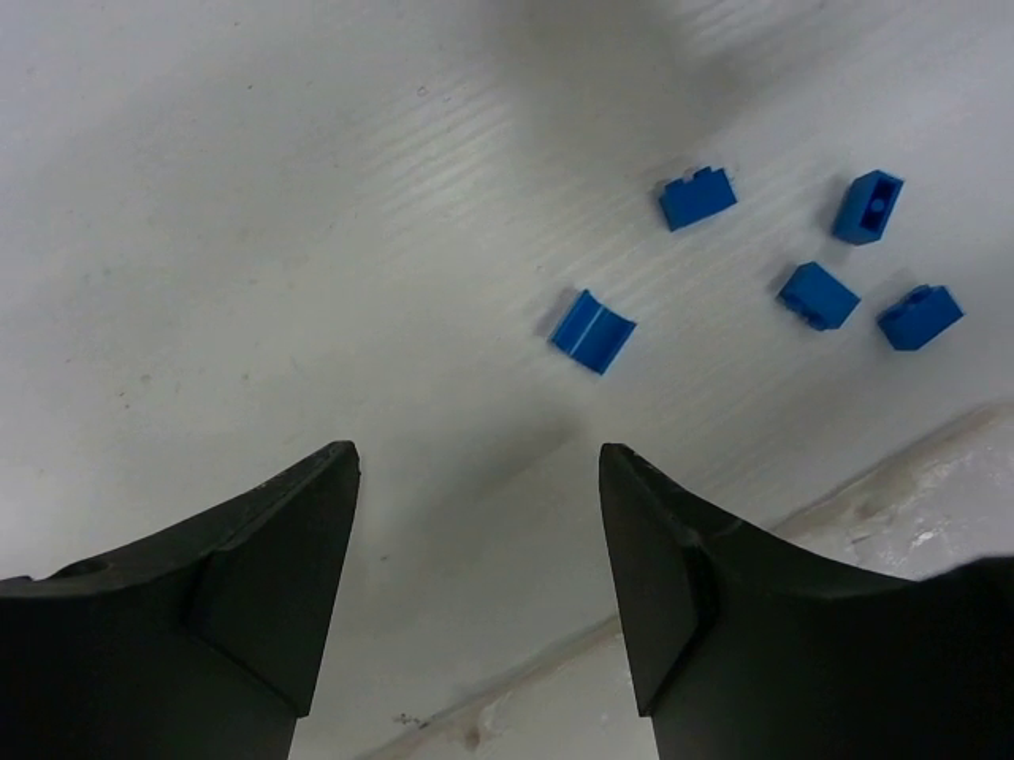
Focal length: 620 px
Prompt: How wide do my fingers need to spread to hold the small blue brick at 927,309? Report lengths in m.
Response: 0.012 meters, roughly.

Prompt: Give me the depth of the small blue brick at 927,309. Report lengths in m.
Response: I'd say 0.157 meters.

